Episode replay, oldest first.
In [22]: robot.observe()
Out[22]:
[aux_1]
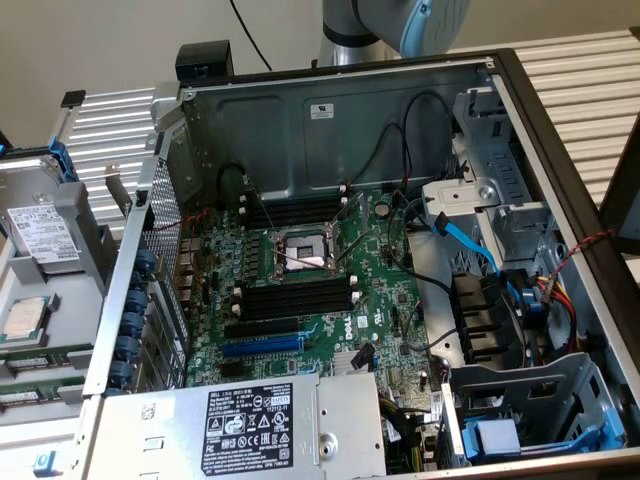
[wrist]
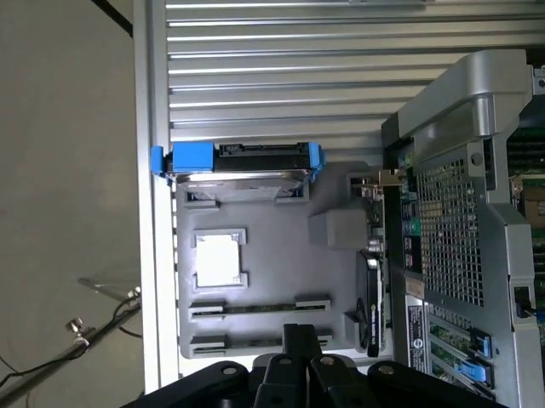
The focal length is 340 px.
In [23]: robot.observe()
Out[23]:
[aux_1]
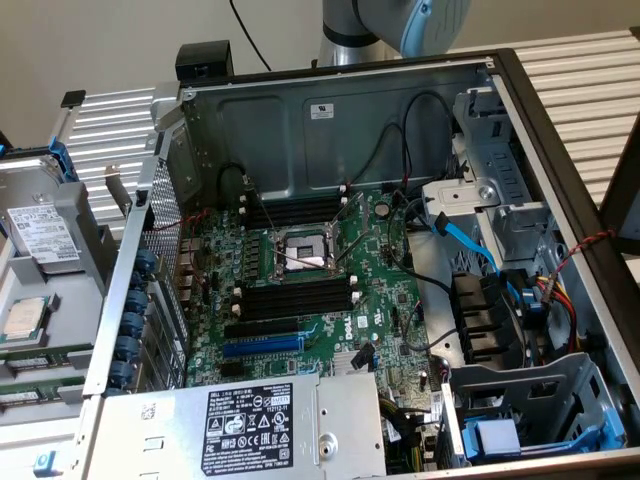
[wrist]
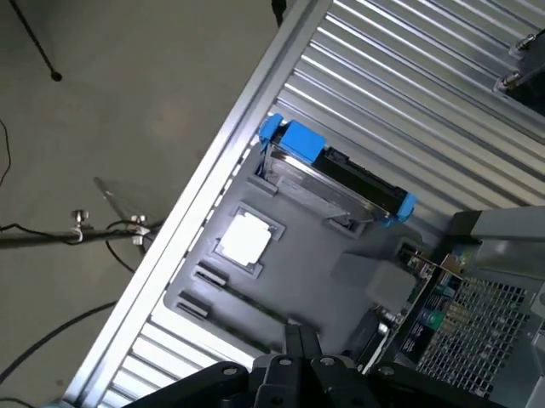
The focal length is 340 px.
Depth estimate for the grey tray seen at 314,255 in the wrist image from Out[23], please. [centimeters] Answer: 36.5
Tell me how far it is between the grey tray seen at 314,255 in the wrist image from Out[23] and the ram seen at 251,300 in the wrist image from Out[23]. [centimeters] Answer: 8.3
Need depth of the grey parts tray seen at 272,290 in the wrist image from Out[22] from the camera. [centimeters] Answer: 36.2
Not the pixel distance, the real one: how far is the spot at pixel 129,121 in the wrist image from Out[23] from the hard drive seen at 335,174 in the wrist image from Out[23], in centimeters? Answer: 121.4
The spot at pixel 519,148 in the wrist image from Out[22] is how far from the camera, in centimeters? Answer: 37.6
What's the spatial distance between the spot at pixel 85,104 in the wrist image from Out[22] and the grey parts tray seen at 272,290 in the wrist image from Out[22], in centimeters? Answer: 122.5
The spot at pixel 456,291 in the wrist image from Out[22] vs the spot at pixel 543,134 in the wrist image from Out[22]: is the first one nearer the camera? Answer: Yes
